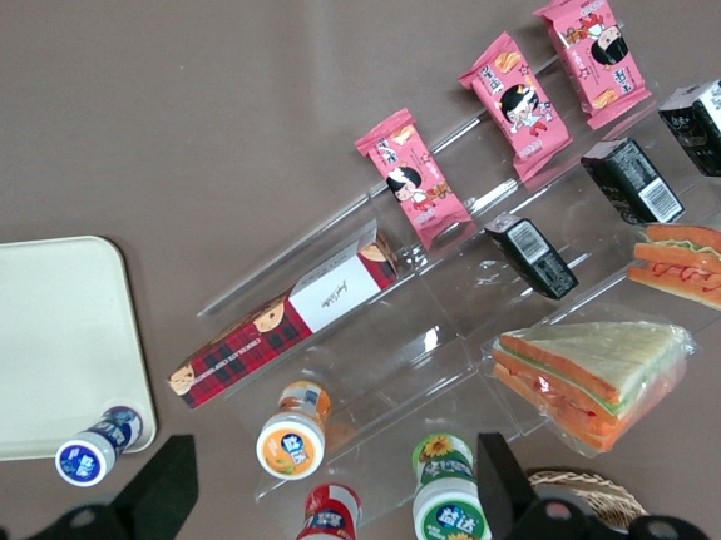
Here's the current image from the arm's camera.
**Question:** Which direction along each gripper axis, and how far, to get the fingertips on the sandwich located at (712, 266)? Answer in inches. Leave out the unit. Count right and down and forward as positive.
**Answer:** (+9.1, -1.4, +6.5)

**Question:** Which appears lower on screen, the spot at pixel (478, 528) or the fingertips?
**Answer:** the spot at pixel (478, 528)

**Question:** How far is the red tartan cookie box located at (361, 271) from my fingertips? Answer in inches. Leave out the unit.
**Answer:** 10.8

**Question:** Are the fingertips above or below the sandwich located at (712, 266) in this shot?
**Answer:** below

